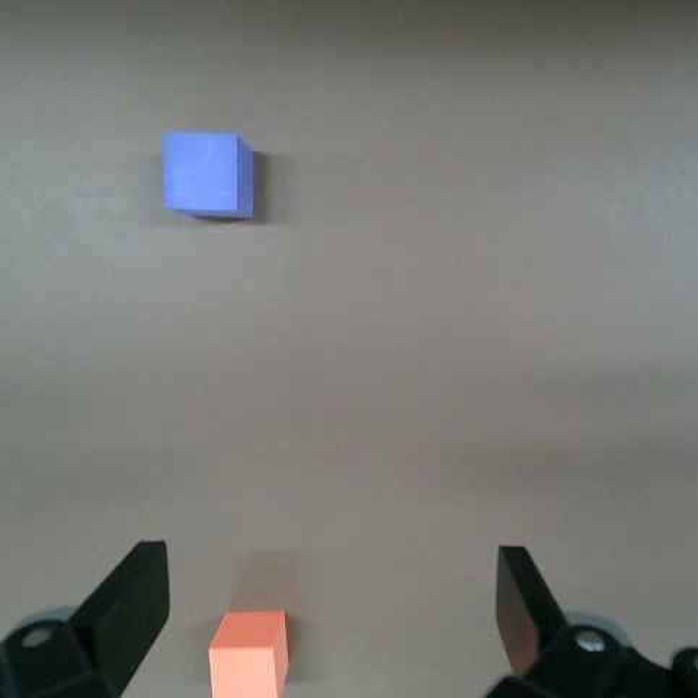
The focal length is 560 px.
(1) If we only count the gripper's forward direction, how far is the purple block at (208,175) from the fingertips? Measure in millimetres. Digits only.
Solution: 306
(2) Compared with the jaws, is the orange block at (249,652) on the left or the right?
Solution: left
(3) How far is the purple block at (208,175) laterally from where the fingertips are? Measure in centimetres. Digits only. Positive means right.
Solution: -11.9
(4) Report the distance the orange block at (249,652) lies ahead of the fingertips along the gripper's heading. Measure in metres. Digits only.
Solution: 0.331
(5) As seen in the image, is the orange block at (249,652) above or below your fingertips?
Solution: below
